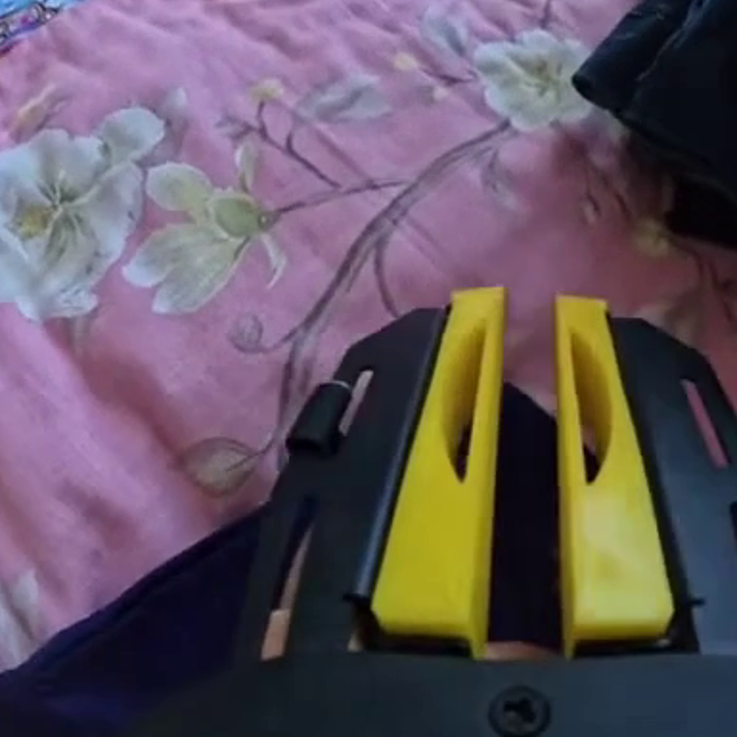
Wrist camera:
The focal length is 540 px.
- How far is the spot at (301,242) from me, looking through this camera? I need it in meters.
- Roughly 0.222 meters from the viewpoint.
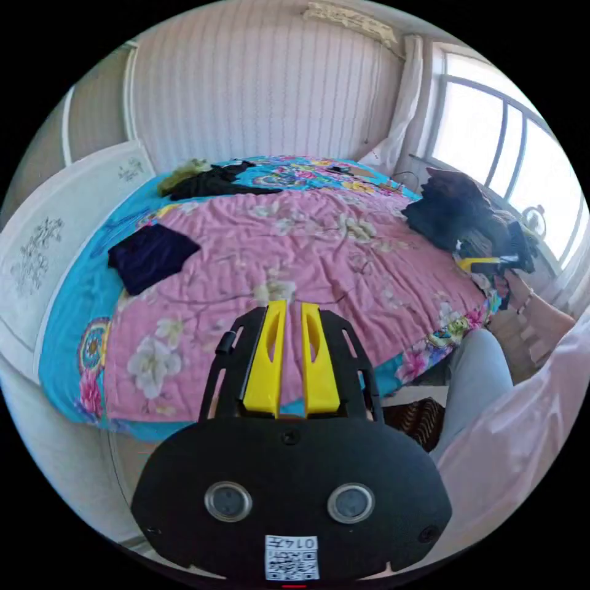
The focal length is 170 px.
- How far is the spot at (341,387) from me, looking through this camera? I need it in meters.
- Roughly 0.066 meters from the viewpoint.
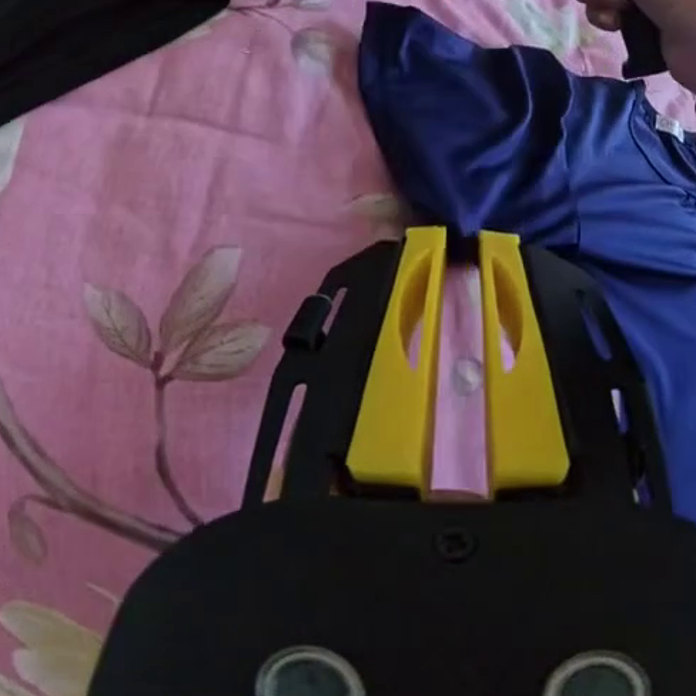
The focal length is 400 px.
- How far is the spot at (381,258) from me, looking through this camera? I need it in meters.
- Roughly 0.104 meters from the viewpoint.
